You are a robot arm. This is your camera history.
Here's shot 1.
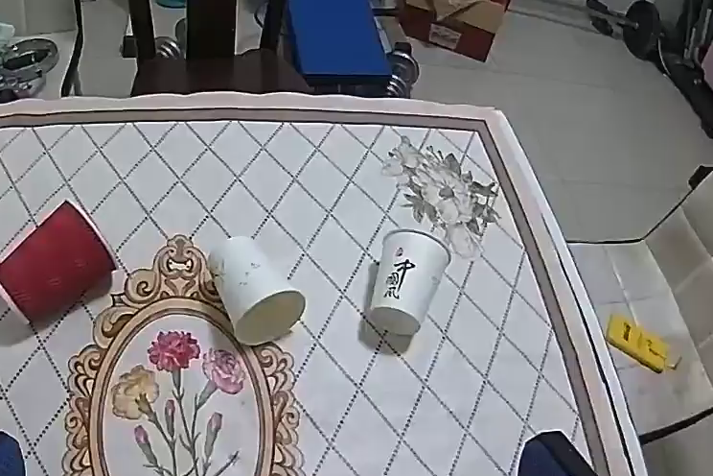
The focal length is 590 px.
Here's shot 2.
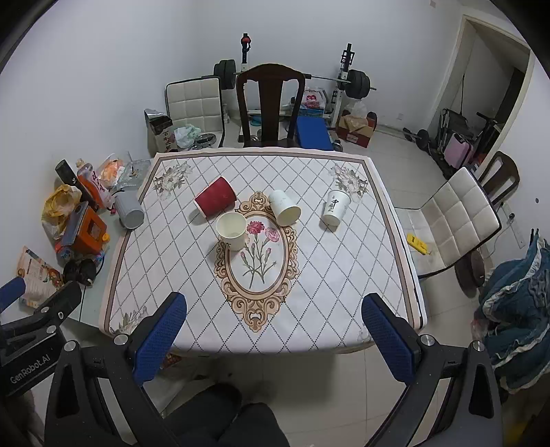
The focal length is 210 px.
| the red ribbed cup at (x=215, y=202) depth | 0.569m |
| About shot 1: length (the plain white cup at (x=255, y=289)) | 0.107m |
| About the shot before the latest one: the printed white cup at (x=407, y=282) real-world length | 0.115m |
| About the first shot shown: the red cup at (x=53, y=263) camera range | 0.528m |
